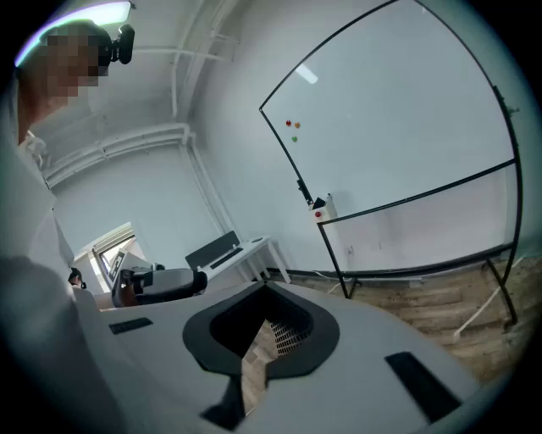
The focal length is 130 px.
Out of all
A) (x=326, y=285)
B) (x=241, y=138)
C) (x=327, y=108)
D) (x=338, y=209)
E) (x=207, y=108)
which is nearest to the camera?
(x=327, y=108)

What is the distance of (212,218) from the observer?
6.015 ft

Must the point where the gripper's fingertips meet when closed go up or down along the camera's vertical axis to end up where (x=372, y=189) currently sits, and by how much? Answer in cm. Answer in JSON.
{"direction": "up", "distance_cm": 19.1}

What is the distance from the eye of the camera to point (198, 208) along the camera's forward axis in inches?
69.48

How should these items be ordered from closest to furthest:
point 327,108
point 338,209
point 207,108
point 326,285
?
point 327,108, point 338,209, point 326,285, point 207,108

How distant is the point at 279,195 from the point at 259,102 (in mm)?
1041

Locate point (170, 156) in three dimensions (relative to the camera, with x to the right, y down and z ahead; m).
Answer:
(-1.600, -0.992, 1.638)

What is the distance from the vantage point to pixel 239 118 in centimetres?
131.2

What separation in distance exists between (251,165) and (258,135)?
0.374 meters

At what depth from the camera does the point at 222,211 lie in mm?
1939

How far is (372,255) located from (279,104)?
1.384m

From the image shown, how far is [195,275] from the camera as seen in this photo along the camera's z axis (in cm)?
13.6

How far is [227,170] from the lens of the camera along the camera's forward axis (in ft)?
6.138

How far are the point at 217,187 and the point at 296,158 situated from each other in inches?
65.42

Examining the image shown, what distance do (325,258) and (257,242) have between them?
83.4 cm

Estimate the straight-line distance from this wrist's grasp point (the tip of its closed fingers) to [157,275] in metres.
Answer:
0.132

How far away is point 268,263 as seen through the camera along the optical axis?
2094 millimetres

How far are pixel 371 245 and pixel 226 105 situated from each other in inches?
91.42

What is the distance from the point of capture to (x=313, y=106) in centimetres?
51.9

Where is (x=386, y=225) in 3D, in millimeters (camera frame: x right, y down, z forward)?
(906, 63, 785)

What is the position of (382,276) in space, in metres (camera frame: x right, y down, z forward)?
(1.071, 0.561, 0.914)

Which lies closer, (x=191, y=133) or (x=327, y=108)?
(x=327, y=108)

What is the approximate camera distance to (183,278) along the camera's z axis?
0.409ft

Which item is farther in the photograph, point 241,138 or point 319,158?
point 241,138

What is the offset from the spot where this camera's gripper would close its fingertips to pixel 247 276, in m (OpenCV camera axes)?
(-0.341, 0.881, 1.793)

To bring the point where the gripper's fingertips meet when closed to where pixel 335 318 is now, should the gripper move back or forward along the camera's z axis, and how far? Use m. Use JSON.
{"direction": "back", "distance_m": 0.054}

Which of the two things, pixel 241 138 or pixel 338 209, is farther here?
pixel 241 138
